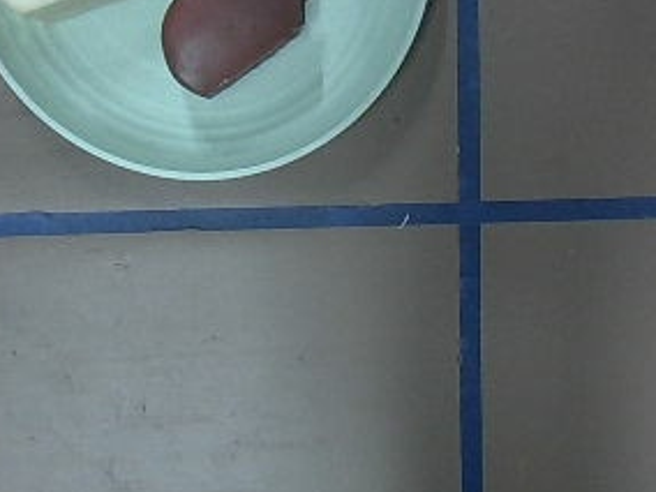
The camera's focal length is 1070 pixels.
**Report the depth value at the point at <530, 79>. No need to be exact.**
49 centimeters

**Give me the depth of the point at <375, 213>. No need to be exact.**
49 centimeters

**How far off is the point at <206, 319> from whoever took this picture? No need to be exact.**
49 centimeters

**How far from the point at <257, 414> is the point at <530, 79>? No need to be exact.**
20 centimeters

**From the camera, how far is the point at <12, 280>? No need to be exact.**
49 centimeters

